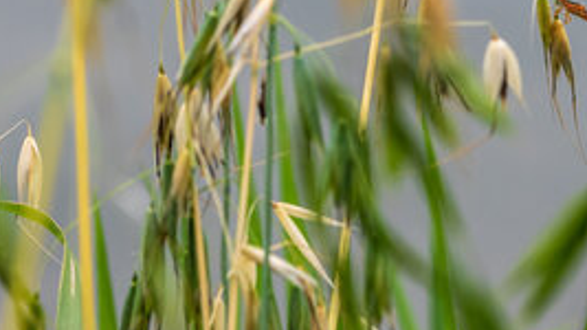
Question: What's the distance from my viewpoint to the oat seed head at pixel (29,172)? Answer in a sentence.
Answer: It's roughly 43.3cm from the lens.

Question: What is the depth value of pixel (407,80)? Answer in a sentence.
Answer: It's 32.6cm away.

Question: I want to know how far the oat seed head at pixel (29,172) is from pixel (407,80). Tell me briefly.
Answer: roughly 14.7cm

